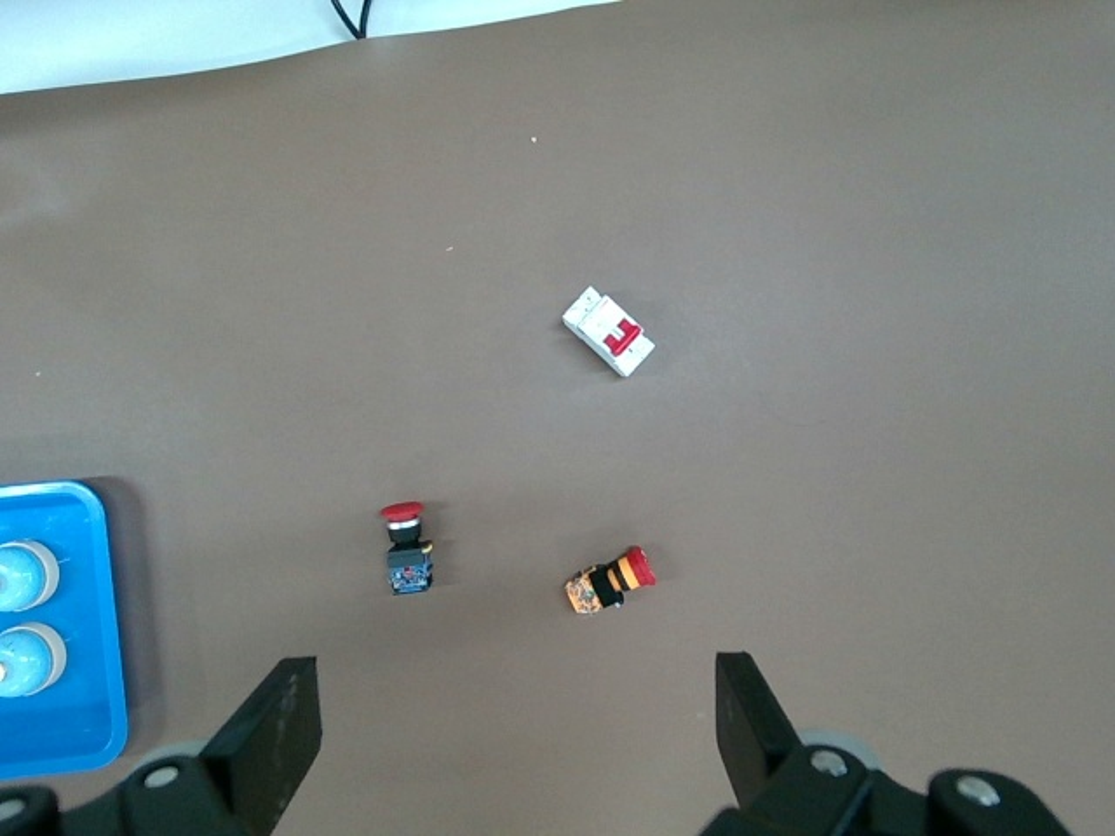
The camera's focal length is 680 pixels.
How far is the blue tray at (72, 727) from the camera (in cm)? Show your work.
Physical size: about 25.7 cm
Edge pixels: (63, 483), (63, 770)
Apparent size = 770 - 483 = 287 px
Distance = focal length * physical size / apparent size = 680 * 25.7 / 287 = 60.9 cm
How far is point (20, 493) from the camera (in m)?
0.60
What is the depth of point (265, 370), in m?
0.63
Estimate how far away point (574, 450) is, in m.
0.63
